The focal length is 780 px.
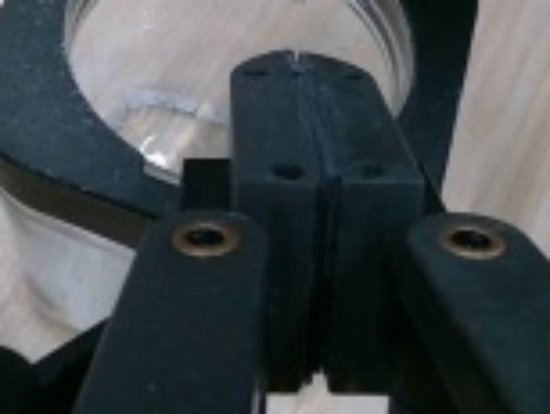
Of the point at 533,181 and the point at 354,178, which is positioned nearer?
the point at 354,178

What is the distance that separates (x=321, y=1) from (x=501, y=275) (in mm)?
84

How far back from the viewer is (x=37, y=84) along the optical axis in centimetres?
10.6

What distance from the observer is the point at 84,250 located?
0.367ft

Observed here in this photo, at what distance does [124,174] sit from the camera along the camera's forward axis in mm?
96

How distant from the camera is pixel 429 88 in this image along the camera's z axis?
116 millimetres

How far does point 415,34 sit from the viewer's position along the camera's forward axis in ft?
0.427

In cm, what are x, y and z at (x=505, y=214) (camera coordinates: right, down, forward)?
(6.3, 0.1, 21.8)

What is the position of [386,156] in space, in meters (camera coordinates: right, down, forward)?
(0.012, -0.006, 0.087)

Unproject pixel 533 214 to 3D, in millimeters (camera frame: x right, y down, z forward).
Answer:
(71, 1, 219)

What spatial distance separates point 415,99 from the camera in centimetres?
11.2

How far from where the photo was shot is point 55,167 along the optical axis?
0.095m

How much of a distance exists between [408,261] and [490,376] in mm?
17

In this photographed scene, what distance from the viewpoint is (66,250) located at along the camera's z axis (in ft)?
0.380

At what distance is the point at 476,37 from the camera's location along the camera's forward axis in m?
0.243

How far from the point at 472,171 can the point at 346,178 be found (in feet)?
0.484

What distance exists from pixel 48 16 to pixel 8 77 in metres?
0.013

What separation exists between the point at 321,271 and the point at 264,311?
2.0cm

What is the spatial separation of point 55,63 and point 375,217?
49mm
